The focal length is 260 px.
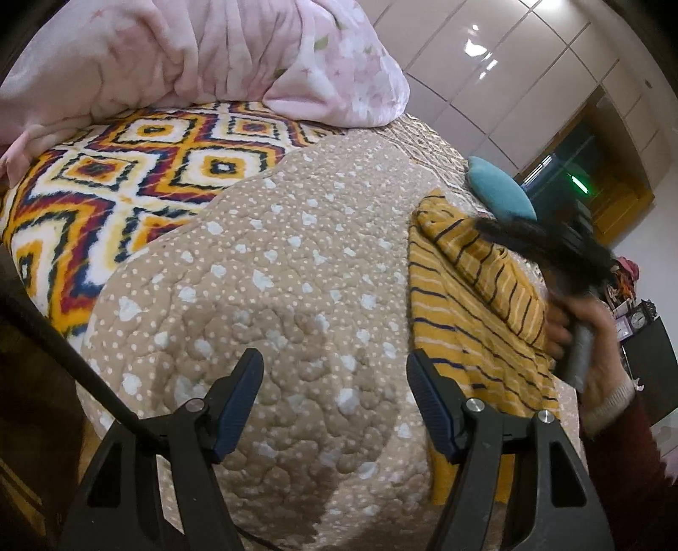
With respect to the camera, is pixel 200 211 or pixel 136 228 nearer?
pixel 136 228

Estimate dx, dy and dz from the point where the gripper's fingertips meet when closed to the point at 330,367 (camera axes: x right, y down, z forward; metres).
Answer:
(-0.003, 0.019, 0.032)

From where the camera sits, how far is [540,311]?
0.36 m

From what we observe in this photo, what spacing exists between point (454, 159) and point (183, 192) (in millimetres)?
1142

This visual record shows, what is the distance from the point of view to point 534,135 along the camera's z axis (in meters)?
1.41

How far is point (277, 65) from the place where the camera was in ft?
1.01

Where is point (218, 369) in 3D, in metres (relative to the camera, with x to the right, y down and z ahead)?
(-0.063, 0.047, 0.125)

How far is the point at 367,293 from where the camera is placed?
232 millimetres

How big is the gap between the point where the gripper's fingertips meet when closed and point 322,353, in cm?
3.8

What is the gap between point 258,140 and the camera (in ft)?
0.97

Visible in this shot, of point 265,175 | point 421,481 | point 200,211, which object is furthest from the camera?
point 265,175

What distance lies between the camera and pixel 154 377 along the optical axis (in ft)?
0.34

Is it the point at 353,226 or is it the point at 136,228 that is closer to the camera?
the point at 136,228

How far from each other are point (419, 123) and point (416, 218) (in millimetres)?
1129

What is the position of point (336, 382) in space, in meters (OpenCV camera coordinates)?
(0.000, 0.063, 0.157)

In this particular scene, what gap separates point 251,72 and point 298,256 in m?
0.34

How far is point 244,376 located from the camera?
0.09 m

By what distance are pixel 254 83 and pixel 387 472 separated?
20.94 inches

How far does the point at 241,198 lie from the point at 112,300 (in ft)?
0.47

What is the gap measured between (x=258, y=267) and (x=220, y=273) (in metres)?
0.03

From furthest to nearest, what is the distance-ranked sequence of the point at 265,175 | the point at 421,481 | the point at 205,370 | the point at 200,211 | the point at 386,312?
the point at 265,175 → the point at 386,312 → the point at 200,211 → the point at 421,481 → the point at 205,370

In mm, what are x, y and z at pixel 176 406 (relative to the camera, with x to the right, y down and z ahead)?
(-81, 63, 104)

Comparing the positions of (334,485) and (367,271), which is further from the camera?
(367,271)

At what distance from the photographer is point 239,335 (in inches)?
5.65

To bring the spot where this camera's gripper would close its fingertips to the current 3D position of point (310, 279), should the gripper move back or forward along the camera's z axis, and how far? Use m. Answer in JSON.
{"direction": "forward", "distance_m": 0.074}

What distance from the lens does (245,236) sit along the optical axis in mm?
198

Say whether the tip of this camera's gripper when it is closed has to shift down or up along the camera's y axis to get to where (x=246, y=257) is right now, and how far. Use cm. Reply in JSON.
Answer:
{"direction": "up", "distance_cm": 5.4}
